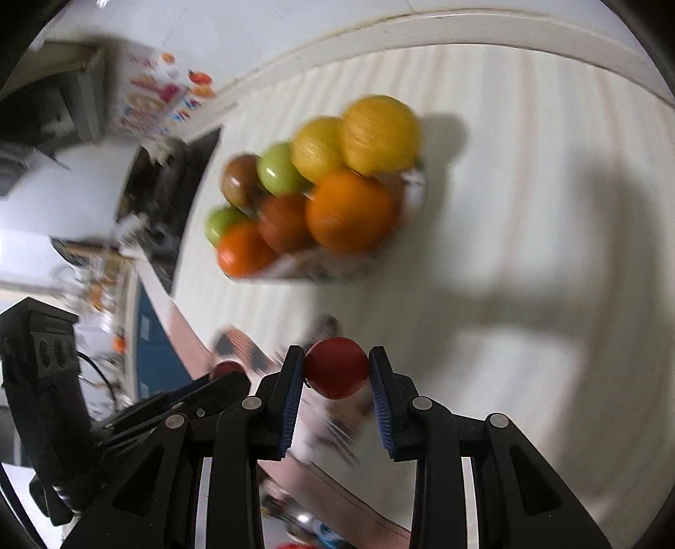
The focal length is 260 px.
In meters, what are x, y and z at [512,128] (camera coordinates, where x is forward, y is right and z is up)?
(0.144, 0.142, 0.127)

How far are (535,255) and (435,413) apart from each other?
0.14 m

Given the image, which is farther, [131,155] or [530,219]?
[131,155]

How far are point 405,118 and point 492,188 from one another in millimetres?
83

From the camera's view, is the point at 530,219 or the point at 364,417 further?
the point at 364,417

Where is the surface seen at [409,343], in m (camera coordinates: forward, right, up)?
(0.187, 0.055, -0.042)

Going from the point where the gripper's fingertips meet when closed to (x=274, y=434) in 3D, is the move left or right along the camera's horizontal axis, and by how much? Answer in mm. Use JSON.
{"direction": "left", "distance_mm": 20}

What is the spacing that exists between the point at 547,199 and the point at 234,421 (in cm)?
21.6

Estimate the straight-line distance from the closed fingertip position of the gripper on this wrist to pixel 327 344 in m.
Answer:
0.01

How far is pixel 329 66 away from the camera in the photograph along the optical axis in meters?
0.28

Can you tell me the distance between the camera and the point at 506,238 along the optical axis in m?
0.15

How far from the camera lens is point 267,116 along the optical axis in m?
0.35

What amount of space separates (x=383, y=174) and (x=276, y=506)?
1569 mm

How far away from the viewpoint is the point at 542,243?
133 millimetres

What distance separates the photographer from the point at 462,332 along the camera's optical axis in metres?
0.16

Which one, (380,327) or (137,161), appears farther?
(137,161)

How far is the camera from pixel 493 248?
0.510 feet

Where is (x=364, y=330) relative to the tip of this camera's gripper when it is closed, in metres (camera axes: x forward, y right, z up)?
(0.082, 0.022, 0.001)

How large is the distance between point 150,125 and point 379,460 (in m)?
1.14

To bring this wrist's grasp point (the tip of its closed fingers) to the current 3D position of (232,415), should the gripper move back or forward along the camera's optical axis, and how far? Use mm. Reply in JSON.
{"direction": "back", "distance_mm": 58}

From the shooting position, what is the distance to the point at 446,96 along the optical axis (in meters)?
0.18

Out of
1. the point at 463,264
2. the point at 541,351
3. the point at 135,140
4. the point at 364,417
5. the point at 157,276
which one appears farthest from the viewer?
the point at 135,140

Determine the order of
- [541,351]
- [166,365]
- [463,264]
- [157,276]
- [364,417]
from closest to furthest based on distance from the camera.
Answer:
[541,351]
[463,264]
[364,417]
[157,276]
[166,365]

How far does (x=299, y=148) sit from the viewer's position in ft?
0.62

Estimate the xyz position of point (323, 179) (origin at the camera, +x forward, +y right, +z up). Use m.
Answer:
(0.181, -0.009, 0.079)

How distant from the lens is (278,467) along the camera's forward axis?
25.8cm

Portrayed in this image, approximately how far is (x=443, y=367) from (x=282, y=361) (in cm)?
16.7
